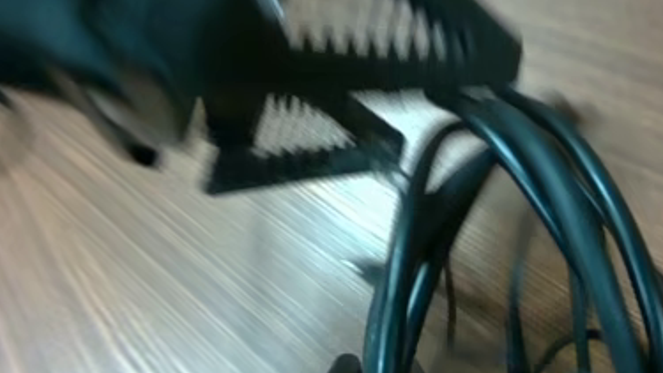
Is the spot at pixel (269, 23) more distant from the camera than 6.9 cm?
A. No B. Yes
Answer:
B
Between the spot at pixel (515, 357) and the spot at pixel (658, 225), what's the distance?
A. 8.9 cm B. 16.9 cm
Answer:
A
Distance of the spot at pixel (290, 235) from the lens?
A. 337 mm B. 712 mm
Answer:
A
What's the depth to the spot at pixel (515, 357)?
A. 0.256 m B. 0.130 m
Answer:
A
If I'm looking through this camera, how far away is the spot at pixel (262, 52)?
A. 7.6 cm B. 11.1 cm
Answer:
B
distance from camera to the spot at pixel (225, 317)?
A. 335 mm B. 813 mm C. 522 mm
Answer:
A
